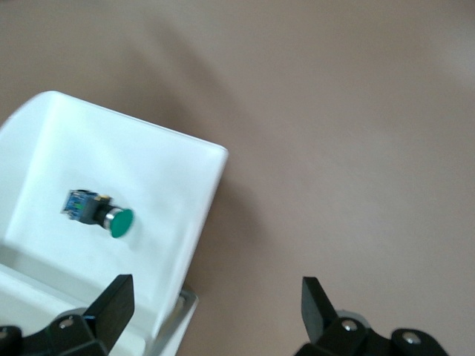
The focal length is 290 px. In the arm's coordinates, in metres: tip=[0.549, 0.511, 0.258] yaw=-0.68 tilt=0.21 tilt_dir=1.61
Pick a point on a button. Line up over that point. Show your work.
Button: at (98, 211)
Going straight down, the gripper lands at: (256, 226)
Gap right in the picture ≈ -0.183 m
Gap up in the picture ≈ 0.029 m
Picture right, in the arm's axes = (cos(yaw), sin(yaw)) = (cos(-0.68), sin(-0.68)) = (0.778, -0.629)
Picture up, in the arm's axes = (-sin(yaw), cos(yaw)) = (0.629, 0.778)
Move = gap right · picture right + gap up · picture up = -0.183 · (0.778, -0.629) + 0.029 · (0.629, 0.778) = (-0.124, 0.138) m
Goal = tip + move = (0.549, 0.511) + (-0.124, 0.138) = (0.425, 0.649) m
Distance to move = √((-0.124)² + 0.138²) = 0.186 m
Lined up already (within 0.02 m)? 0.186 ≥ 0.02, so no
